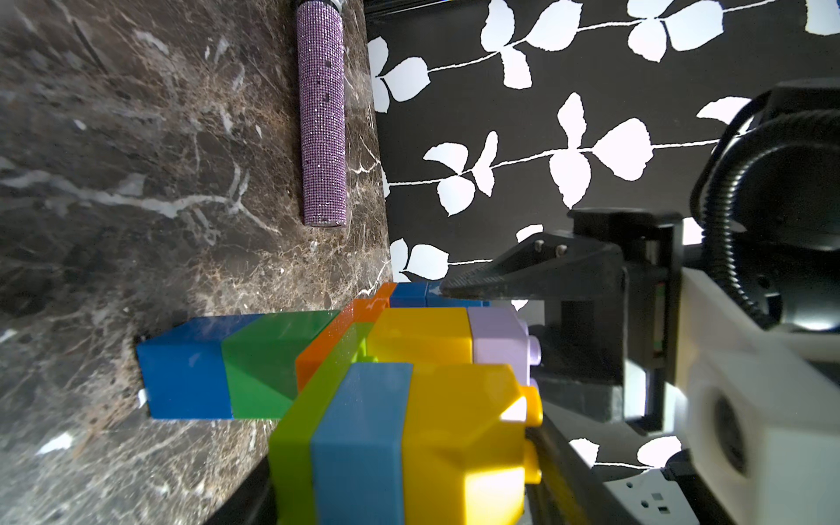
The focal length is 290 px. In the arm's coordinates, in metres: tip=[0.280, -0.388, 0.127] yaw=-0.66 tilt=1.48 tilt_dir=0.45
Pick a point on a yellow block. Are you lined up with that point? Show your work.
Yellow block: at (418, 336)
Where the gripper would land, going straight down: (119, 431)
Offset right in the image ≈ -0.006 m (measured parallel to the ground, though from here the point appears right of the landing spot)
Offset up in the image ≈ 0.024 m
Image right, in the arm's axes = (cos(yaw), sin(yaw)) = (cos(-0.66), sin(-0.66)) = (0.790, -0.613)
Image up, in the arm's axes = (-sin(yaw), cos(yaw)) = (0.613, 0.790)
Move = offset right * image right + offset up * image up = -0.006 * (0.790, -0.613) + 0.024 * (0.613, 0.790) = (0.010, 0.023) m
New position = tip + move = (0.280, -0.388) + (0.010, 0.023) = (0.290, -0.365) m
Distance to move = sqrt(0.010^2 + 0.023^2) = 0.025 m
Lined up (within 0.02 m)? 0.025 >= 0.02, so no
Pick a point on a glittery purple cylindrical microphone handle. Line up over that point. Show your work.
Glittery purple cylindrical microphone handle: at (319, 35)
Where the gripper would land, going straight down: (119, 431)
Offset right in the image ≈ -0.021 m (measured parallel to the ground, though from here the point appears right of the landing spot)
Offset up in the image ≈ 0.280 m
Image right, in the arm's axes = (cos(yaw), sin(yaw)) = (cos(-0.66), sin(-0.66)) = (0.790, -0.613)
Image up, in the arm's axes = (-sin(yaw), cos(yaw)) = (0.613, 0.790)
Move = offset right * image right + offset up * image up = -0.021 * (0.790, -0.613) + 0.280 * (0.613, 0.790) = (0.155, 0.234) m
New position = tip + move = (0.280, -0.388) + (0.155, 0.234) = (0.435, -0.154) m
Distance to move = sqrt(0.155^2 + 0.234^2) = 0.281 m
Lined up already (within 0.02 m)? 0.281 >= 0.02, so no
